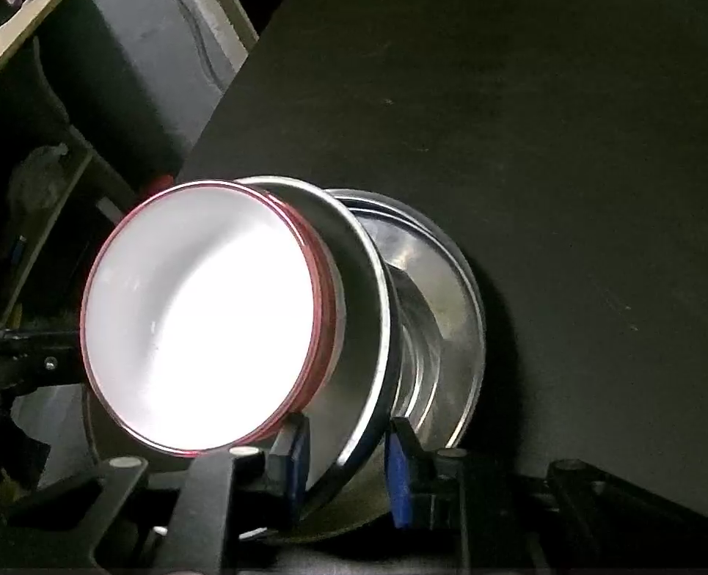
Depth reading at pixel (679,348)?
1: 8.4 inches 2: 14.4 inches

1

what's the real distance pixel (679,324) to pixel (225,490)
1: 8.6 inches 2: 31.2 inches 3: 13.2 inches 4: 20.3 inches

1

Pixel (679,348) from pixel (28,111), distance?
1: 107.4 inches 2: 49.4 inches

2

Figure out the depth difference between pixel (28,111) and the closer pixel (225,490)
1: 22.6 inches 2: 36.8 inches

2

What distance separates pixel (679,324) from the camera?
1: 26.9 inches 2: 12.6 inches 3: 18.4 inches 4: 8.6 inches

4

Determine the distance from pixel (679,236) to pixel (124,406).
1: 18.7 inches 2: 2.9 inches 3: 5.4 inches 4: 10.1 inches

4

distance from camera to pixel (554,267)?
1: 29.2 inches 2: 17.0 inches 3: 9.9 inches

3

